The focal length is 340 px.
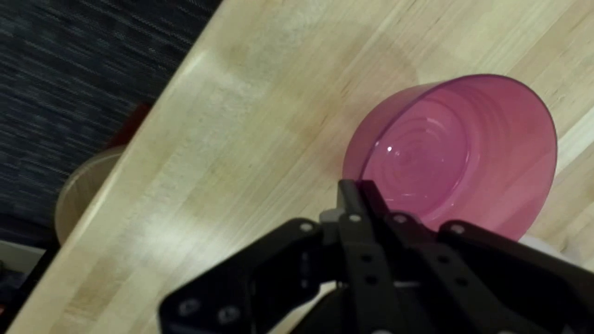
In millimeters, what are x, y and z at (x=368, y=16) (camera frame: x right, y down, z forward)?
(45, -96, 217)

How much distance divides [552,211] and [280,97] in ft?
0.847

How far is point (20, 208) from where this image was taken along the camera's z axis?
1262 millimetres

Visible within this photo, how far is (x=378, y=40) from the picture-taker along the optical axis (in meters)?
0.223

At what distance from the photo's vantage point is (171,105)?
22.1cm

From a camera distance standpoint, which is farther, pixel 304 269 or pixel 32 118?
pixel 32 118

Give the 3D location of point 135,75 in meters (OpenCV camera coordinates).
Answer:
(-0.534, -0.302, 1.124)

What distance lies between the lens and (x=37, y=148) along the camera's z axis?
1.184m

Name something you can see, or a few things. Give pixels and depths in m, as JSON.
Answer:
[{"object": "pink bowl", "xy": [427, 153], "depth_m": 0.232}]

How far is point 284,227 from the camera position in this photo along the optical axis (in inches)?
4.65

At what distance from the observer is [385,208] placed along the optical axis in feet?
0.448

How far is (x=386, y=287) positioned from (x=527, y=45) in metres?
0.237

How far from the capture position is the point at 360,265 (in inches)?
3.63

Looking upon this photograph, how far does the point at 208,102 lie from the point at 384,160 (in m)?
0.124

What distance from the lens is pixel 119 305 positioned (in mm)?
278

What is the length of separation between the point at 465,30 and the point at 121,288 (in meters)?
0.318

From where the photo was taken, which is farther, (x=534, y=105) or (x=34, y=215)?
(x=34, y=215)

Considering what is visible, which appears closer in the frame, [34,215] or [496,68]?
[496,68]
